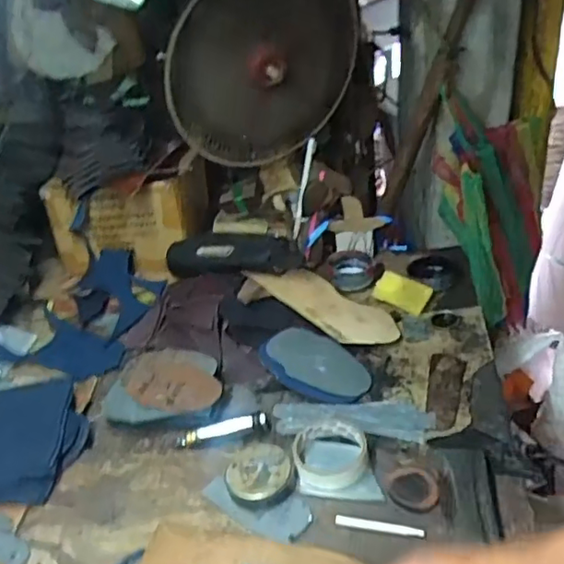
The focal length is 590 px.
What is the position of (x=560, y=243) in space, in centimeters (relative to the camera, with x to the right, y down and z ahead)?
(94.6, -13.0, 201.7)

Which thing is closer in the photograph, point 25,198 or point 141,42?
point 25,198

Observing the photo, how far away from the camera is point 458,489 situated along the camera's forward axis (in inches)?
24.39

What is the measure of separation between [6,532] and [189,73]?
839 mm

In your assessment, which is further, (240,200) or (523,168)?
(240,200)

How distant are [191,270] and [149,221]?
0.112 m

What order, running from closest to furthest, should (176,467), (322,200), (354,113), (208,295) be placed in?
(176,467) → (208,295) → (322,200) → (354,113)

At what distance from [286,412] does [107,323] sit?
404 millimetres

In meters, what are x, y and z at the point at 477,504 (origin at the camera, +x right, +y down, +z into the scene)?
(0.200, 0.227, 0.608)

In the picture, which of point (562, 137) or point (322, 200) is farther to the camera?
point (562, 137)

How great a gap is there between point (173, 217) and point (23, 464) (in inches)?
19.18

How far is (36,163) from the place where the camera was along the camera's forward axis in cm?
103.6

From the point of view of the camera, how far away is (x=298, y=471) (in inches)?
26.39

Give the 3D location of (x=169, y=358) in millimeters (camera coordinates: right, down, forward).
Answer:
(-165, 112, 869)

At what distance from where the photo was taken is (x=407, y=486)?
0.640 meters

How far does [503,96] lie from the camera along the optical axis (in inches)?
38.05

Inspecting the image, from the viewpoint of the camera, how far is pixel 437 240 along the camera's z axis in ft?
3.745

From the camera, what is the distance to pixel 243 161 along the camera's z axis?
3.436 ft

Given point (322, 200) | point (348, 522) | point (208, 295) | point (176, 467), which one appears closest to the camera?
point (348, 522)

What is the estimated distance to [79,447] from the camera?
2.498 feet

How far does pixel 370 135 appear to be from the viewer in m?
1.482

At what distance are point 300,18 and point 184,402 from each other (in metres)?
0.690

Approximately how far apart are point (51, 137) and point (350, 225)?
546 millimetres
